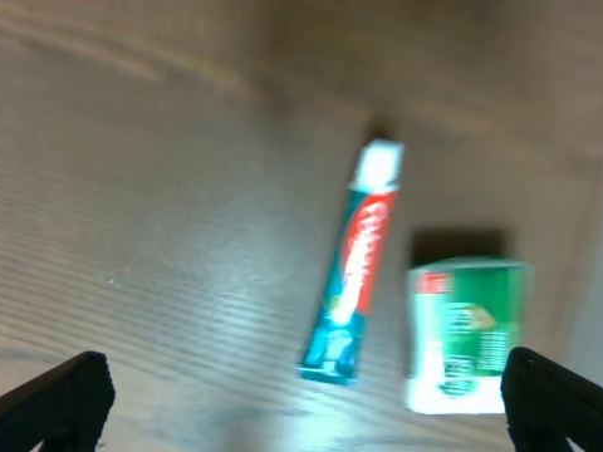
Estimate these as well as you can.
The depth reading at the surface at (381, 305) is 9.6in.
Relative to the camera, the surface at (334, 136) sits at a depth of 8.8in.
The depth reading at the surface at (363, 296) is 9.0in.
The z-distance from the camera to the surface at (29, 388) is 2.8in.
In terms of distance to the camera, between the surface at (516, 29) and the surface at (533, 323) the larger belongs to the surface at (533, 323).
